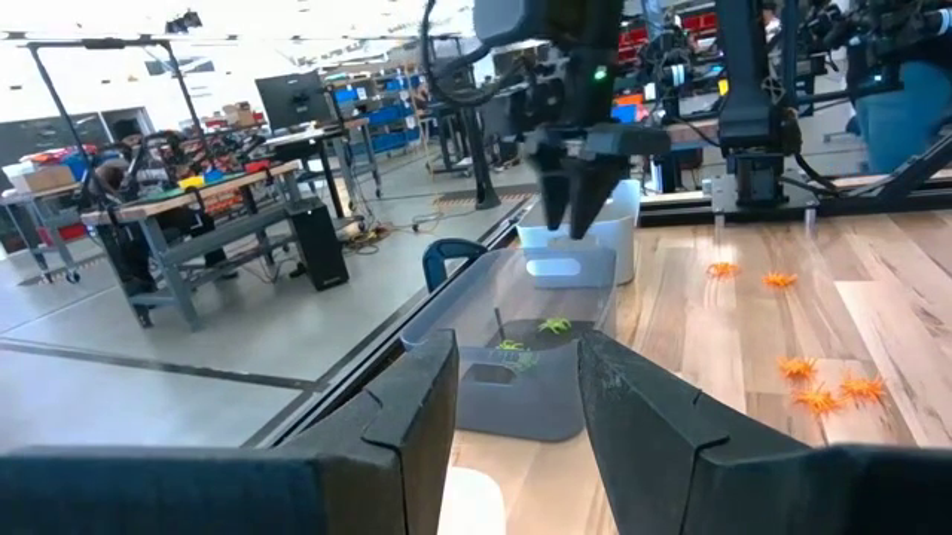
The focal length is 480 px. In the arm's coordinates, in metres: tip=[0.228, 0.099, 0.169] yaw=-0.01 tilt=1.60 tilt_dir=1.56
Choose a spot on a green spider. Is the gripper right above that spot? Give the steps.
Green spider: at (557, 324)
Going straight down, the gripper lands: below the picture
Error right in the picture ≈ 0.032 m
Error up in the picture ≈ 0.351 m
Picture right, in the arm's axes = (cos(yaw), sin(yaw)) = (cos(-0.01), sin(-0.01)) = (1.000, -0.010)
Picture up, in the arm's axes = (-sin(yaw), cos(yaw)) = (0.010, 1.000)
Move = error right × picture right + error up × picture up = 0.032 × (1.000, -0.010) + 0.351 × (0.010, 1.000) = (0.036, 0.351) m
New position = tip + move = (0.228, 0.099) + (0.036, 0.351) = (0.264, 0.450) m
Length of the move = √(0.036² + 0.351²) = 0.353 m
Lined up (within 0.02 m)? 0.353 ≥ 0.02, so no
